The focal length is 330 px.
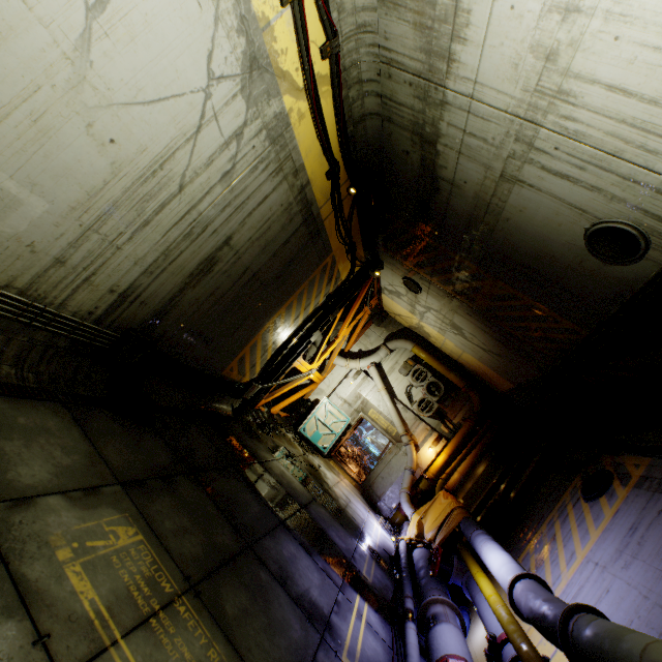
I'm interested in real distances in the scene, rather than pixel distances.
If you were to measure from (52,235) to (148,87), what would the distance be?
6.59ft

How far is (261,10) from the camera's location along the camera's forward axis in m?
4.07

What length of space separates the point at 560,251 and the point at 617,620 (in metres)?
5.72

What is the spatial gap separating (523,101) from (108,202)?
557 centimetres

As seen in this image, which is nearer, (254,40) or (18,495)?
(18,495)

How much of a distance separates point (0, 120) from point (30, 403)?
3.09m

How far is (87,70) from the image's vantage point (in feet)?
10.6

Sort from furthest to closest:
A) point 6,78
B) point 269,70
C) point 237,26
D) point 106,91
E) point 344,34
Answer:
point 344,34, point 269,70, point 237,26, point 106,91, point 6,78

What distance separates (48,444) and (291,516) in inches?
187

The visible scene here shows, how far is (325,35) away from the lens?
4.91 meters

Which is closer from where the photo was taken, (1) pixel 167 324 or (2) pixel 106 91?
(2) pixel 106 91

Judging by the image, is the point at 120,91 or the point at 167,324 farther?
the point at 167,324

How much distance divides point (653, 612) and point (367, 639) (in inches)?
155

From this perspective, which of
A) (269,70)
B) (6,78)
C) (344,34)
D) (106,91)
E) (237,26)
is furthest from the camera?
(344,34)

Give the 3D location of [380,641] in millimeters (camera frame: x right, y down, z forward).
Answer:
(803, 5080, 5410)

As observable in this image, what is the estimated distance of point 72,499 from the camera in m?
3.39

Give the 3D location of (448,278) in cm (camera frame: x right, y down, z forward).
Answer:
(343, -153, 966)

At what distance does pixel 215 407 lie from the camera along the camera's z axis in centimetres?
905

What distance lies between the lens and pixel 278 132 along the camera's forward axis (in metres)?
5.37

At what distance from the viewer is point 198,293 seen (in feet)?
20.3

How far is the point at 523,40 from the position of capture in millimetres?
3936

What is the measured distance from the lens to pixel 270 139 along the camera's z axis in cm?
532

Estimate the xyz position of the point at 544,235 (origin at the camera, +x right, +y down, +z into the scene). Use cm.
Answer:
(387, -173, 600)
